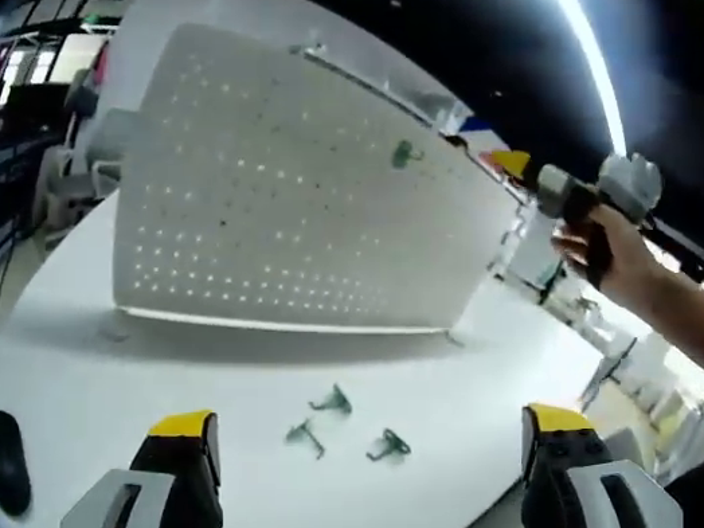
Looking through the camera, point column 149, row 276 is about 299 mm away.
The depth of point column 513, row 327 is 974 mm.
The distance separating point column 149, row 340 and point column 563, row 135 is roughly 4276 mm.
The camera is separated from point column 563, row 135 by 2711 mm.
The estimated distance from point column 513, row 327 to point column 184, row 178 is 1134 mm.
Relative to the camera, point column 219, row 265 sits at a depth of 343 mm.
